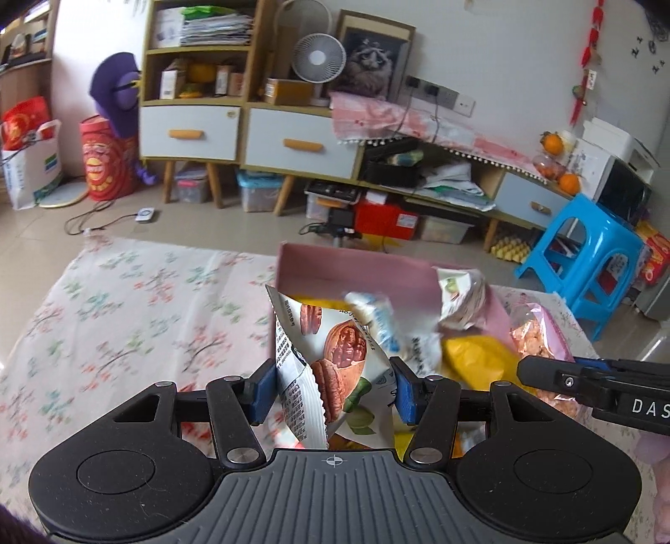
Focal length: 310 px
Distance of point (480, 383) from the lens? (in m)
0.24 m

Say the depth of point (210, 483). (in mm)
49 mm

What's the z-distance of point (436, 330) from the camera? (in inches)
13 in

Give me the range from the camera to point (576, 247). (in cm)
116 cm

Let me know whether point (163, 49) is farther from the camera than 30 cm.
Yes

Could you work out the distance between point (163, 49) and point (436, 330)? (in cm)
109 cm

